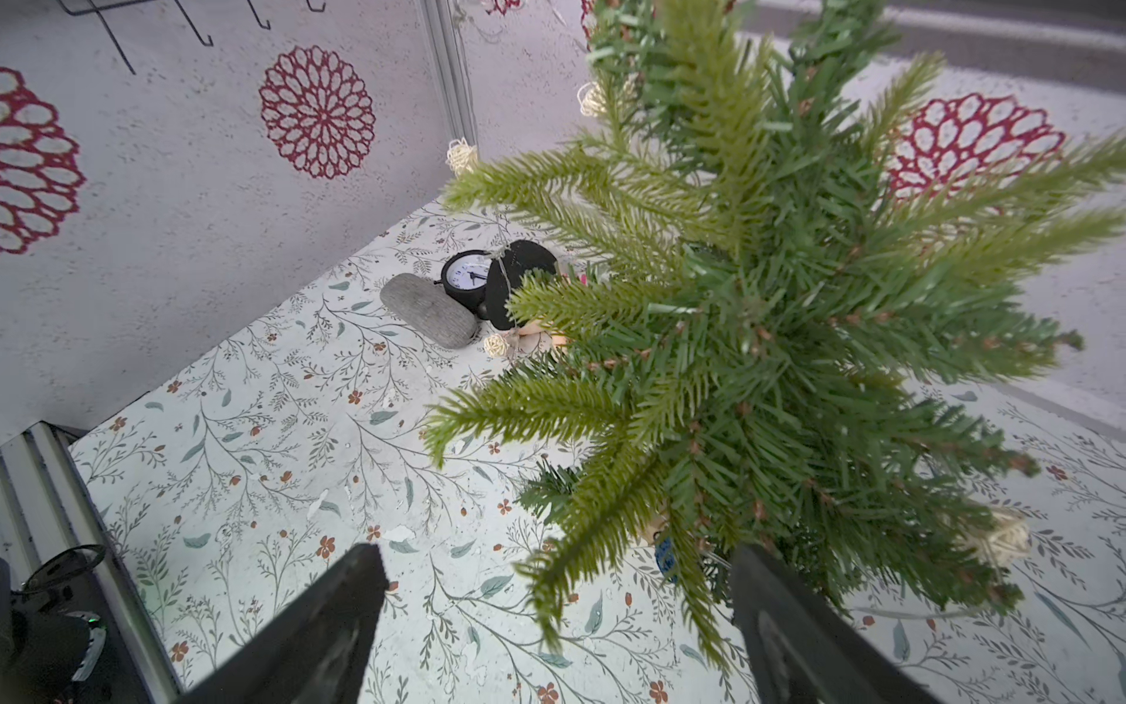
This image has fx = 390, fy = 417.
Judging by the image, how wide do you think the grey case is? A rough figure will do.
Approximately 6 cm.

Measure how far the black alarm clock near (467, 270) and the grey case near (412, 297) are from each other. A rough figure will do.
Approximately 8 cm.

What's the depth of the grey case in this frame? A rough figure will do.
Approximately 55 cm.

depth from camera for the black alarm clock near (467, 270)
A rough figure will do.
Approximately 57 cm.

